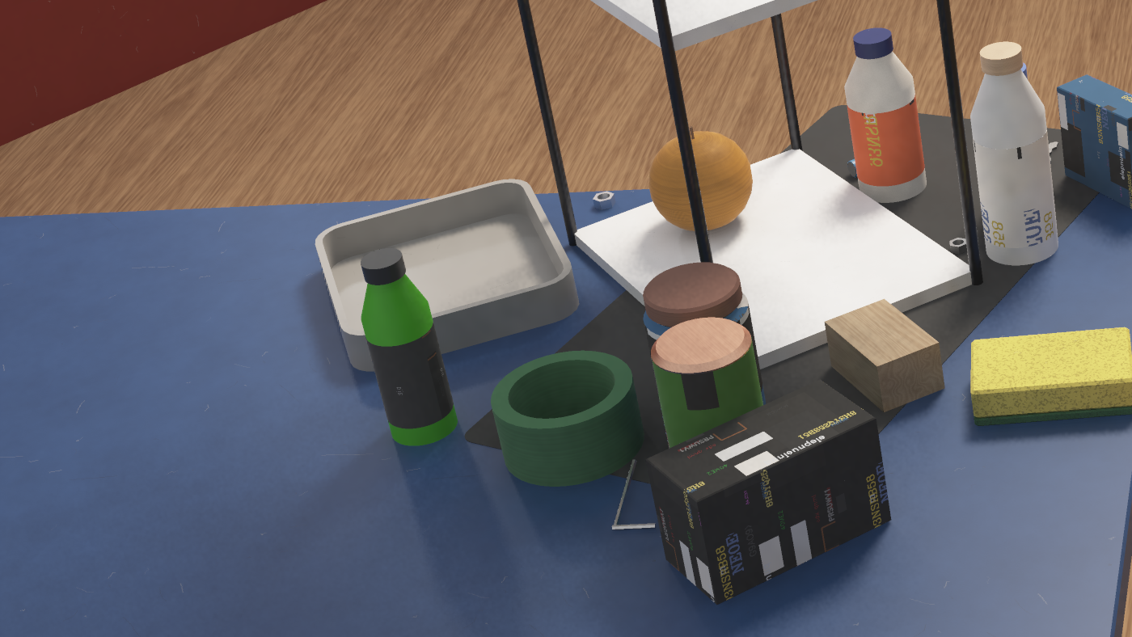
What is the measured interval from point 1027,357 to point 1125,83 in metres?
2.60

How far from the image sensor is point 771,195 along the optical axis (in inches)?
77.38

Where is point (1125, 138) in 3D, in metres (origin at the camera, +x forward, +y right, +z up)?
(1.827, 0.422, 0.136)

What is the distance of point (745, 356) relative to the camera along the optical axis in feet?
5.08

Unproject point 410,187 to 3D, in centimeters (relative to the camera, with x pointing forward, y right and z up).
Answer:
(431.4, -27.7, 23.3)

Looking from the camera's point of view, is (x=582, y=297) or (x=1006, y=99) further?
(x=582, y=297)

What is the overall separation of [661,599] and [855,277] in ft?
1.27

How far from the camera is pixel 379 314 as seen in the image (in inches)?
67.20

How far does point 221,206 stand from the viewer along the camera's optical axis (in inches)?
173.10

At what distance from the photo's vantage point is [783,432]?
152.9 cm

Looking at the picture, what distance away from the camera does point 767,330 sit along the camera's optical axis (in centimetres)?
178.0

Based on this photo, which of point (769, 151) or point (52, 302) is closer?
point (52, 302)

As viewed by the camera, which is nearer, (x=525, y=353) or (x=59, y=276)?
(x=525, y=353)

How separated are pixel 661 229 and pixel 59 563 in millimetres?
555

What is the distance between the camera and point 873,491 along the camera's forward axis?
154.6 cm

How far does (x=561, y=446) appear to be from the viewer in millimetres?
1654

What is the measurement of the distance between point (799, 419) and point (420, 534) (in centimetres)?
28.6

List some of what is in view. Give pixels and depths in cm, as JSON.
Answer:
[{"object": "bottle", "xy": [884, 120], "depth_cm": 190.3}, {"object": "nut", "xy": [604, 200], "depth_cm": 202.1}]
